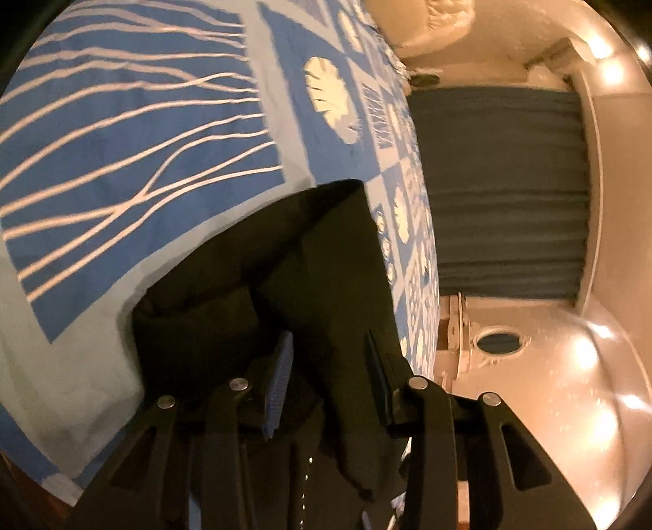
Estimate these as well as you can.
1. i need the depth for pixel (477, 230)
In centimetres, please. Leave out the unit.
267.1
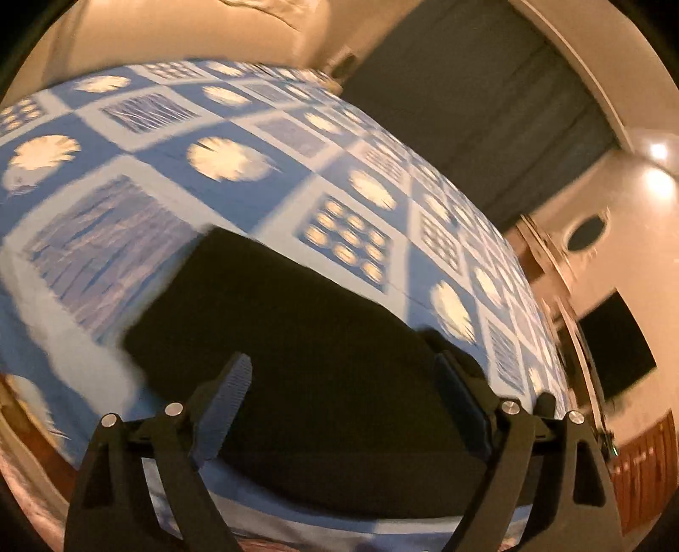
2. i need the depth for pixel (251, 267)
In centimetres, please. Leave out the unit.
24.2
